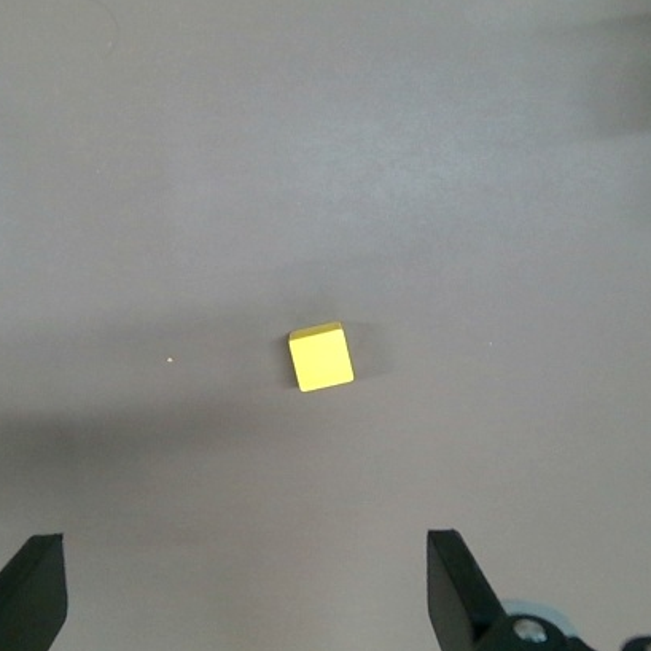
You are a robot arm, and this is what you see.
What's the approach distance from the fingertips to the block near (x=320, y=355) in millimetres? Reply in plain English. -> 392 mm in the pointing direction.
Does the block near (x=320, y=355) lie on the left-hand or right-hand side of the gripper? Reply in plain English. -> Hmm, right.
